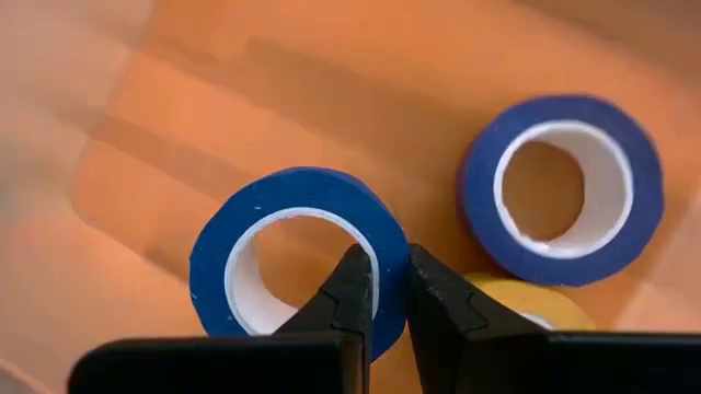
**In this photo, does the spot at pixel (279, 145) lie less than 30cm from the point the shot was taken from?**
yes

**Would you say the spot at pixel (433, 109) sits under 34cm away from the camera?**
yes

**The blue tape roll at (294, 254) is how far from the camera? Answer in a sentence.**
From where the picture was taken, the blue tape roll at (294, 254) is about 15.1cm away.

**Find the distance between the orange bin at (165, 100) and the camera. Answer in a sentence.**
Seen from the camera, the orange bin at (165, 100) lies at a depth of 15.9cm.

